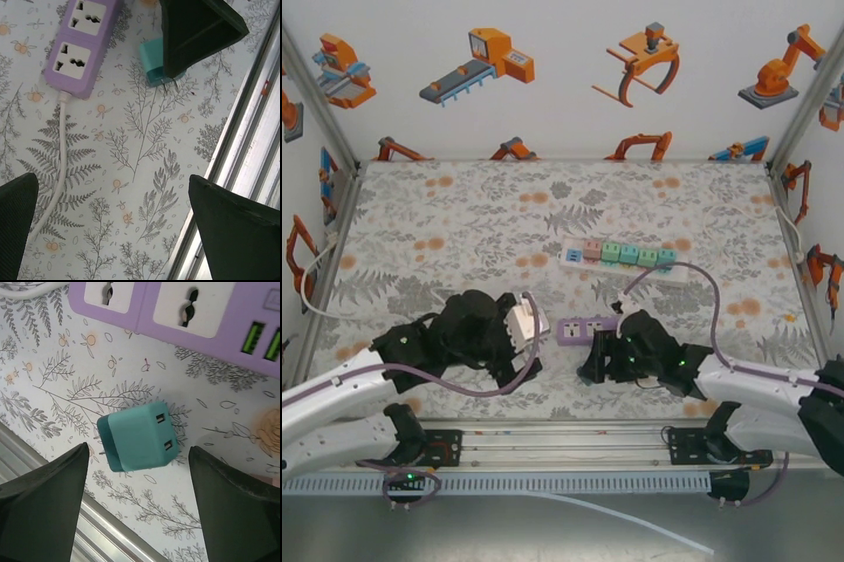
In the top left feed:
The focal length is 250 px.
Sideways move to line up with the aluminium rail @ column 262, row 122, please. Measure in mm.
right: 169 mm
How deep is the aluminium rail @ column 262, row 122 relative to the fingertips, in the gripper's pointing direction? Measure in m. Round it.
0.12 m
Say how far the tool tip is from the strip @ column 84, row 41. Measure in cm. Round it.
18 cm
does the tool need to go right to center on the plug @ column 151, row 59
yes
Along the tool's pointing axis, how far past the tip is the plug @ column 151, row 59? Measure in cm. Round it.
16 cm
